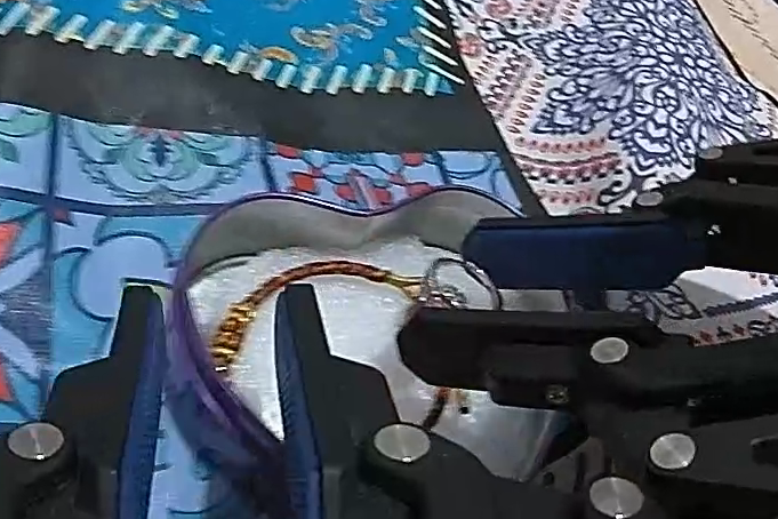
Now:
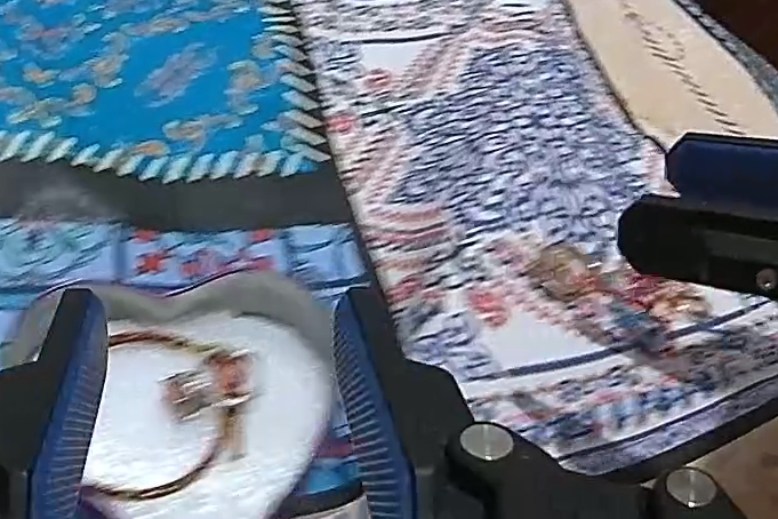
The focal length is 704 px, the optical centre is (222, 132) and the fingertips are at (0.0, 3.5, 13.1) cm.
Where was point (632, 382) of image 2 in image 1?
out of view
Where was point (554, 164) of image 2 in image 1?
[701, 103]
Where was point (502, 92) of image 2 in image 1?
[638, 27]
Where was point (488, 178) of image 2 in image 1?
[649, 111]
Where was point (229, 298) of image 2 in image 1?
[415, 223]
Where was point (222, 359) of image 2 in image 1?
[429, 297]
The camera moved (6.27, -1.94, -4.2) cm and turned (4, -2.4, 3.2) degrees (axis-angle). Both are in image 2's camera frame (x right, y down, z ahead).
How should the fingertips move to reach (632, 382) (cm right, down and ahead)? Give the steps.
Same point in image 1: out of view, so can't triangulate
Depth: about 18.9 cm
Right of the camera: about 13.3 cm
Down from the camera: about 8.1 cm
From the fingertips = (right, down, depth) - fingertips = (13.3, 8.1, 18.9) - (0.0, 3.5, 13.1) = (13.3, 4.6, 5.8) cm
Between the fingers? no
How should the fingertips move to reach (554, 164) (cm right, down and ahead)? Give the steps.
Same point in image 1: (701, 103)
Lens distortion: too large to triangulate
Depth: about 26.6 cm
Right of the camera: about 13.6 cm
Down from the camera: about 1.3 cm
From the fingertips = (right, down, depth) - fingertips = (13.6, 1.3, 26.6) - (0.0, 3.5, 13.1) = (13.6, -2.2, 13.5) cm
Between the fingers? no
